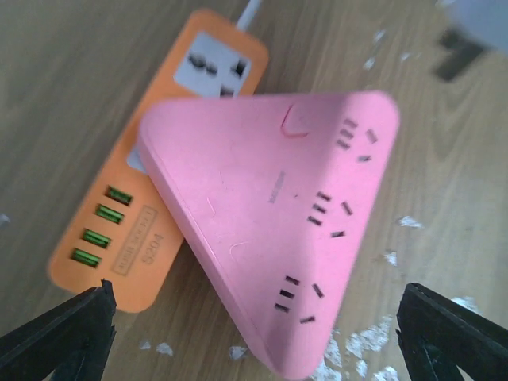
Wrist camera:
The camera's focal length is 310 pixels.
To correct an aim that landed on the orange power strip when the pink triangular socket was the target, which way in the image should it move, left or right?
right
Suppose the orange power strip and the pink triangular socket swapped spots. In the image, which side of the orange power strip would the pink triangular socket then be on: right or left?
left
